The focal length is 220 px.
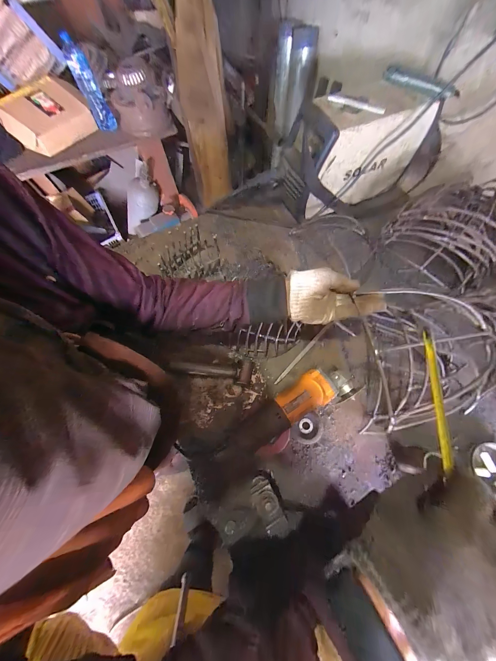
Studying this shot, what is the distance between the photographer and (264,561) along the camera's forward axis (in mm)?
338

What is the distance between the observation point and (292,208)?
2.141 ft

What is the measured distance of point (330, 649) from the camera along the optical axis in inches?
6.54

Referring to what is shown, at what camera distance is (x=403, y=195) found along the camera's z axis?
0.62 metres

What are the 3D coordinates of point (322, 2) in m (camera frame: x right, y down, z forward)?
(0.209, -0.920, 0.630)

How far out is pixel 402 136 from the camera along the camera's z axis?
48.7 cm

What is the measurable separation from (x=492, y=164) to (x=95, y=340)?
0.89m

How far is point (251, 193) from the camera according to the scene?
0.65 meters

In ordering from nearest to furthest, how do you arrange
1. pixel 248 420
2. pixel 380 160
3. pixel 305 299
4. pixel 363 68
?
pixel 305 299 → pixel 248 420 → pixel 380 160 → pixel 363 68

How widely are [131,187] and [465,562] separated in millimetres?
1433

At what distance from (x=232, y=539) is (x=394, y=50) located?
1.32 metres

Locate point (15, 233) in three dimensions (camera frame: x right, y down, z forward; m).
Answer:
(-0.180, -0.075, 0.174)

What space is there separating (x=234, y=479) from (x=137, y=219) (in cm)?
127.9

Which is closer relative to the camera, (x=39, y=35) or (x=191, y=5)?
(x=191, y=5)

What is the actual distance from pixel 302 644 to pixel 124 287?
14.88 inches

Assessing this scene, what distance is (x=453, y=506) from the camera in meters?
0.19

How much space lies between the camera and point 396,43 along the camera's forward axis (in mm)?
664

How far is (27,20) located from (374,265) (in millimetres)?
1369

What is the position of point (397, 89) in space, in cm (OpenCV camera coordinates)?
(31.9, -51.6, 48.2)

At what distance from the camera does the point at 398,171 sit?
608 millimetres

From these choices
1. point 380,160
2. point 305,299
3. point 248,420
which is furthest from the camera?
point 380,160

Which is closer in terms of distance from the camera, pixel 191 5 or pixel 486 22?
pixel 486 22

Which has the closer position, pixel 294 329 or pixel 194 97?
pixel 294 329
